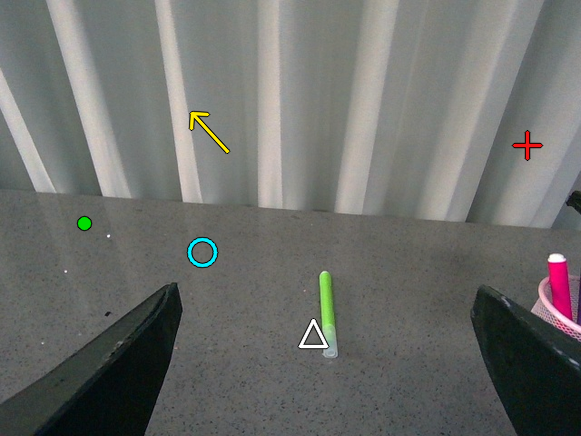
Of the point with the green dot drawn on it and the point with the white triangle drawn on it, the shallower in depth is the point with the white triangle drawn on it.
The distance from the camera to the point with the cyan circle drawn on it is 558 millimeters.
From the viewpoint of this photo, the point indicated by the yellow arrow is 585 millimeters away.
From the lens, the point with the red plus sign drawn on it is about 605 millimeters away.
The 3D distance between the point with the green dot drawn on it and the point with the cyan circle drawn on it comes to 230 millimeters.
